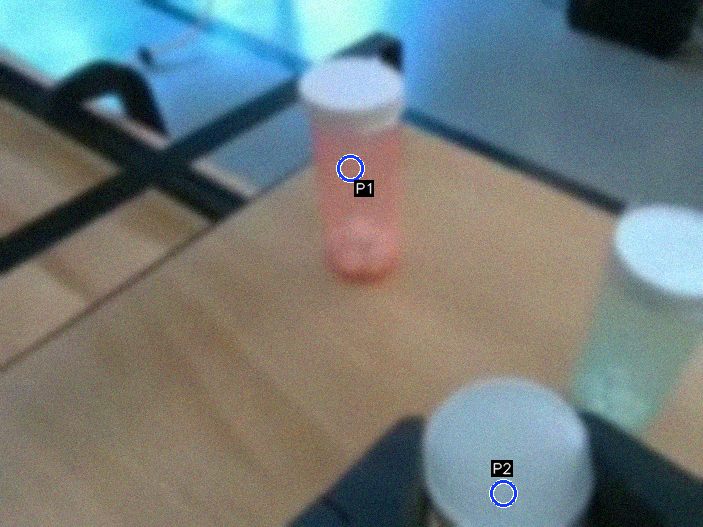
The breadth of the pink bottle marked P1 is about 2.3 cm.
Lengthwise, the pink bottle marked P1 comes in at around 6.6 cm.
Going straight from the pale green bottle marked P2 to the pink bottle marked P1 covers 10.9 cm.
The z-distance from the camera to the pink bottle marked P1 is 16.5 cm.
